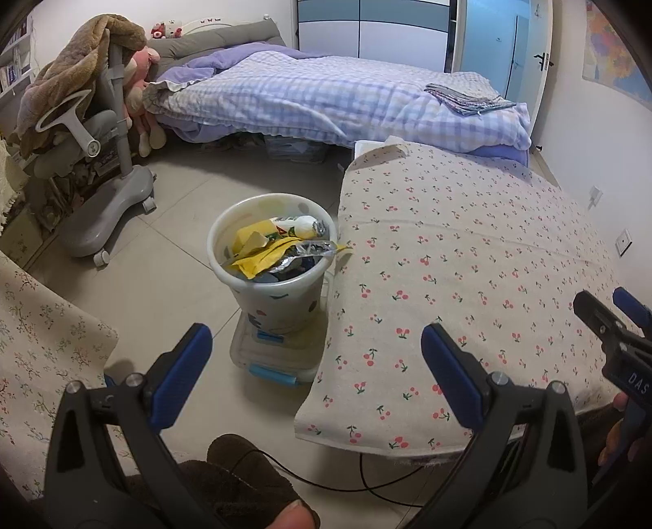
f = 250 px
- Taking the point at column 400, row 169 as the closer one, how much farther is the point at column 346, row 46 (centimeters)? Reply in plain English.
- Around 145.6 cm deeper.
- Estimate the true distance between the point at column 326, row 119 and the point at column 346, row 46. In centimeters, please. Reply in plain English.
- 218.4 cm
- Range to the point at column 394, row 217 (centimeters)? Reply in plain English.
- The depth is 35.5 cm.
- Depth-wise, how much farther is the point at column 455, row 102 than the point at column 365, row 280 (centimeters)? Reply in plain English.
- Around 19.9 cm deeper.
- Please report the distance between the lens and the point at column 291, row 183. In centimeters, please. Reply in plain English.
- Estimated at 98.5 cm.
